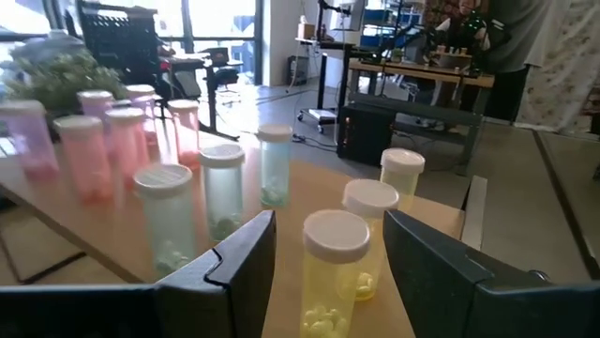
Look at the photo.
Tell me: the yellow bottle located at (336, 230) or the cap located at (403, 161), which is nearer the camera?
The closer one is the yellow bottle.
